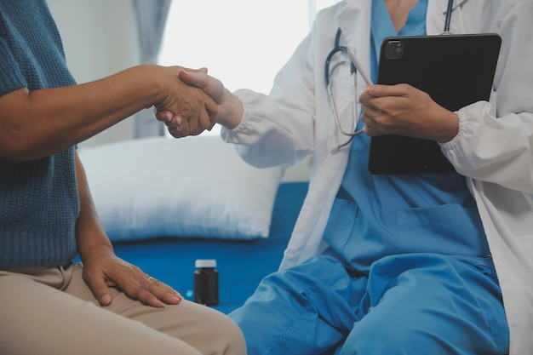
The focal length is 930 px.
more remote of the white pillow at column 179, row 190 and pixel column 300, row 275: the white pillow at column 179, row 190
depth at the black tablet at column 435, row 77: 1.4 m
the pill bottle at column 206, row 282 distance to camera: 1.6 m
